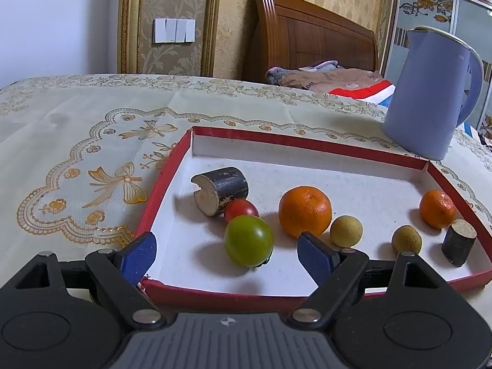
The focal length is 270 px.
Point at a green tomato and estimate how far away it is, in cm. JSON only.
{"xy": [248, 245], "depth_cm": 16.8}
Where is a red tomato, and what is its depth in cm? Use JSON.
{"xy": [241, 209], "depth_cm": 19.9}
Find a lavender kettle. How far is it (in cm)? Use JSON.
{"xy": [430, 92], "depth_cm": 36.5}
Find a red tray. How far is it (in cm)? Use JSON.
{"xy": [278, 303], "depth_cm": 13.2}
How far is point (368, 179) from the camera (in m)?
0.30
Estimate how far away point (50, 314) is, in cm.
5.2
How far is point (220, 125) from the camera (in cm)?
39.1
